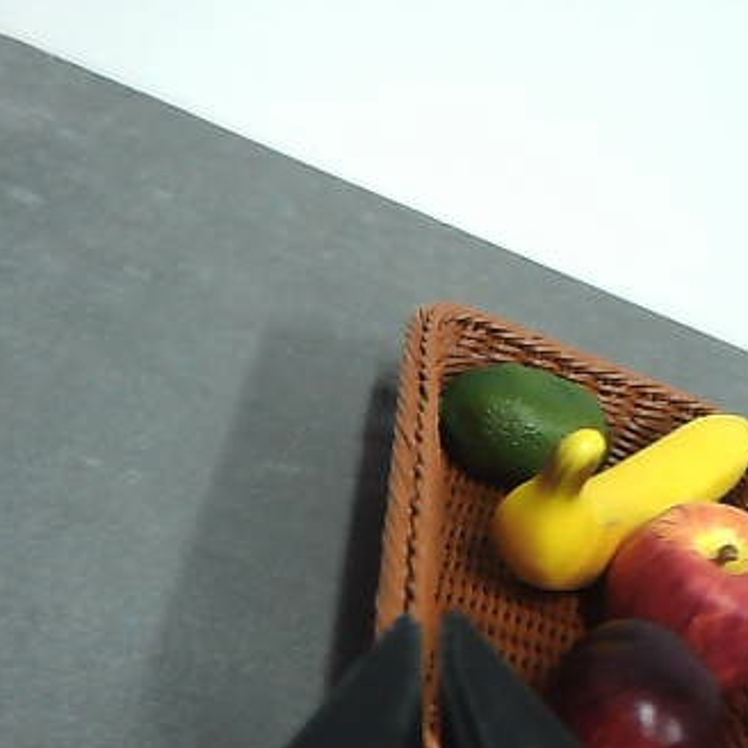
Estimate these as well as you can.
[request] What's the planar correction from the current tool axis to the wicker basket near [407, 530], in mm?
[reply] Left by 9 mm, down by 90 mm
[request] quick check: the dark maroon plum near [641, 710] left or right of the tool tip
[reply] Right
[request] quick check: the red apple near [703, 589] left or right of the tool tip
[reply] Right
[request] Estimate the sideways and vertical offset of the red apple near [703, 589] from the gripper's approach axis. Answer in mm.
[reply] Right by 97 mm, down by 127 mm
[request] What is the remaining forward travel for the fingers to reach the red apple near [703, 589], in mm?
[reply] Approx. 223 mm
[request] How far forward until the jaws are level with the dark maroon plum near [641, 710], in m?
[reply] Approx. 0.16 m
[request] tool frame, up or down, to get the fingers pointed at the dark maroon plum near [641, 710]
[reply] Down
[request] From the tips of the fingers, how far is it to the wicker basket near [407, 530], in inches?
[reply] Approx. 9 in
